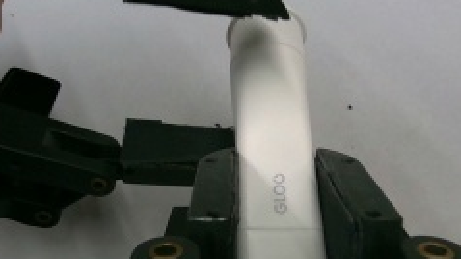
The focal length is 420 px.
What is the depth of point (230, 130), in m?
0.144
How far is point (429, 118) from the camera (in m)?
0.179
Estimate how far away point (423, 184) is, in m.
0.163
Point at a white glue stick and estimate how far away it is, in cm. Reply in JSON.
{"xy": [271, 118], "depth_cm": 9.0}
